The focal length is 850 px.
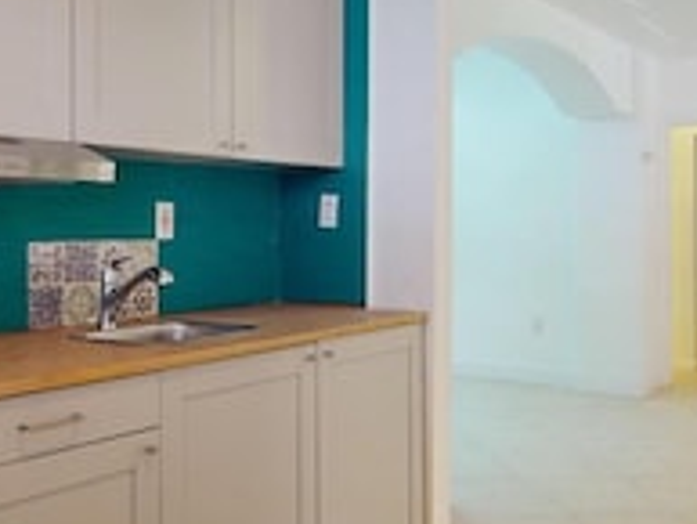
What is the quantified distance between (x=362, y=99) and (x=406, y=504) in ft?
4.46

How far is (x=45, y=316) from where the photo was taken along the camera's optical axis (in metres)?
2.35

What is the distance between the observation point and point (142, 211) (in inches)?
104

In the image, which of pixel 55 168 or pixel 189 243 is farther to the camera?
pixel 189 243

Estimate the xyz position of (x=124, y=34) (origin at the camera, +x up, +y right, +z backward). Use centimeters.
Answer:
(61, -61, -219)

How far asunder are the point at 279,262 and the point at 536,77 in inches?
122

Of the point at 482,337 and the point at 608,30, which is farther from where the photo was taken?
the point at 482,337

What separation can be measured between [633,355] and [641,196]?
1.10m

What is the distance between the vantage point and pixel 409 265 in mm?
2883

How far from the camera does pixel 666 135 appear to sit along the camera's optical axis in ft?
21.6

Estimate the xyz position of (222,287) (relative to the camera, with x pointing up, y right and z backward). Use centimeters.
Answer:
(-8, -47, -296)

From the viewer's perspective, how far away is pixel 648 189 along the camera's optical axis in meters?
6.23

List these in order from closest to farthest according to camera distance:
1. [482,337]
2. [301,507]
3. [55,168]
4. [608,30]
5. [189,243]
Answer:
[55,168] → [301,507] → [189,243] → [608,30] → [482,337]

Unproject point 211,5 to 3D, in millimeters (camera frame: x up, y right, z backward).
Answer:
(764, -423, -2459)

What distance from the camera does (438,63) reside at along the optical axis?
9.29 feet

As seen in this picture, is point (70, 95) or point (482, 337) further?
point (482, 337)

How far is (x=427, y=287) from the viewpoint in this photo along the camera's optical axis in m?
2.86

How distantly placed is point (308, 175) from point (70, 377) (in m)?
1.63

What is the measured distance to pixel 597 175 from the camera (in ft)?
20.5

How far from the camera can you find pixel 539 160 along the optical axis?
6508mm

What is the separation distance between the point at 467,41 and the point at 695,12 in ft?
5.99

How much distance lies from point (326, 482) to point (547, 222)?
4444mm

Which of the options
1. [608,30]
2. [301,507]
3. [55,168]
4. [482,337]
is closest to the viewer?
[55,168]
